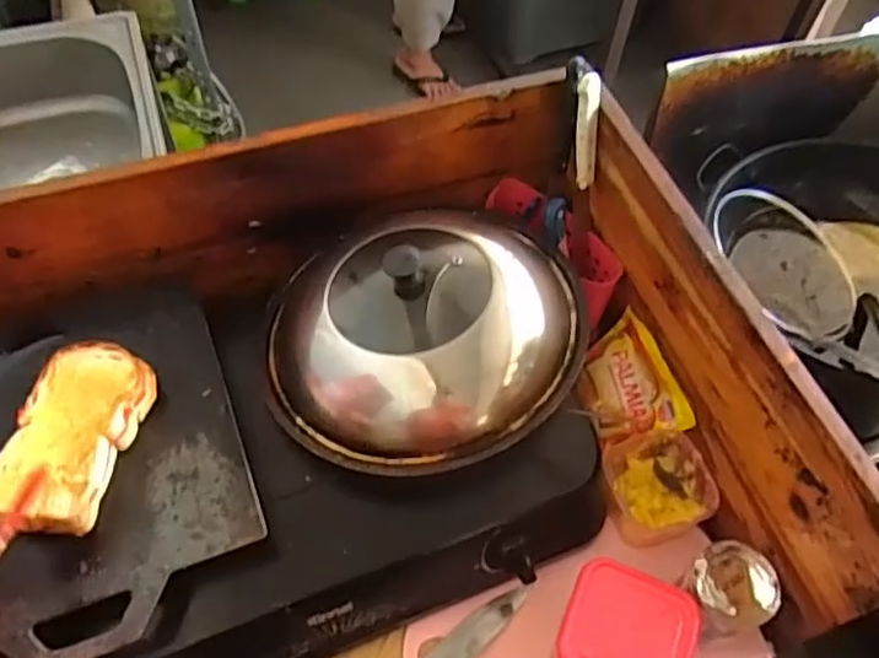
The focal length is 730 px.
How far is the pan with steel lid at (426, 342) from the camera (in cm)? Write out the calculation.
Edges: (266, 342), (589, 342)
Physical size ≈ 31.1 cm
Size in the image = 589 - 266 = 323 px
Distance = focal length × physical size / size in the image = 730 × 31.1 / 323 = 70.3 cm
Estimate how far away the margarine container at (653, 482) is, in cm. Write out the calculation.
Edges: (605, 488), (718, 488)
Physical size ≈ 11.7 cm
Size in the image = 718 - 605 = 113 px
Distance = focal length × physical size / size in the image = 730 × 11.7 / 113 = 75.6 cm
